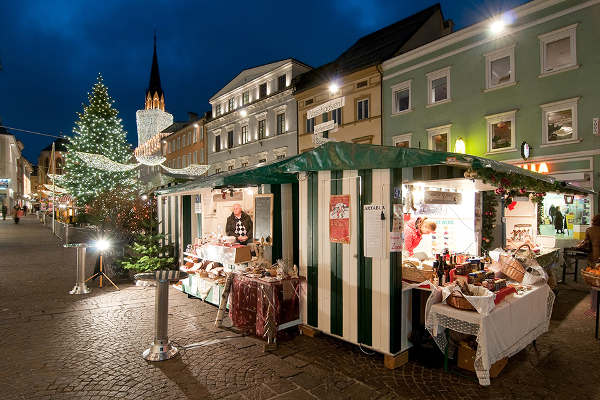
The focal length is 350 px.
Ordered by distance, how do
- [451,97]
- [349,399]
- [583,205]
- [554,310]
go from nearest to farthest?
[349,399], [554,310], [583,205], [451,97]

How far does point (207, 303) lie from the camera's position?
23.6 ft

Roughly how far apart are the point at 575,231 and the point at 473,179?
466 inches

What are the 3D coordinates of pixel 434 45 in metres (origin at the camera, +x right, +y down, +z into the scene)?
(6.38, -7.33, 16.41)

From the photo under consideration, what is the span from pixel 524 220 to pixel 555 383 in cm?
772

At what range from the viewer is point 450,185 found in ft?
21.4

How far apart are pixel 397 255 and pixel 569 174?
39.4 feet

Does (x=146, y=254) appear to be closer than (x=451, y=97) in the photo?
Yes

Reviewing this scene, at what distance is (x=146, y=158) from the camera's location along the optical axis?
41.1 feet

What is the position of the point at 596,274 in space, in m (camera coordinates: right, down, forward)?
(4.30, 1.07, 5.02)

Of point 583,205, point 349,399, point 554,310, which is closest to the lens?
point 349,399

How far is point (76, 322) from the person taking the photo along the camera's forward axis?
5945 mm

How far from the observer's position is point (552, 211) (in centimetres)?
1344

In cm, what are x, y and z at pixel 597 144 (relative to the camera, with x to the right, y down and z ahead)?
(1030, -194, 1201)

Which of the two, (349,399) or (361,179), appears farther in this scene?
(361,179)

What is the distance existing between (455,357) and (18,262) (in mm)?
14116

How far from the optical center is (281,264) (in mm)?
5438

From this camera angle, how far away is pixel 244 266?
22.2ft

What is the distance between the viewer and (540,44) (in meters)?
13.3

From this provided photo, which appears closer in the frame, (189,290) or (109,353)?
(109,353)

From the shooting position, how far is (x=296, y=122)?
2398 cm

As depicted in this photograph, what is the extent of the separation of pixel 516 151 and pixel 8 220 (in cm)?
4924

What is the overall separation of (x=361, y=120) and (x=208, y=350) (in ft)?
55.0
